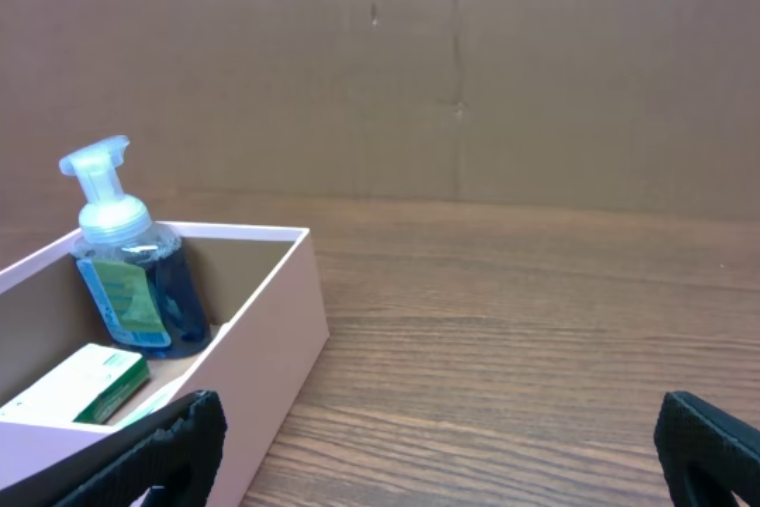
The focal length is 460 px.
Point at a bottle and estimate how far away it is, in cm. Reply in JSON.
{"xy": [125, 252], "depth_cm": 32.6}
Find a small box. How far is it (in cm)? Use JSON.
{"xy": [251, 375], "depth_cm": 26.7}
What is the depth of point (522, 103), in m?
0.56
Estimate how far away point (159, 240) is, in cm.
34.0
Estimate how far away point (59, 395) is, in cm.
30.4
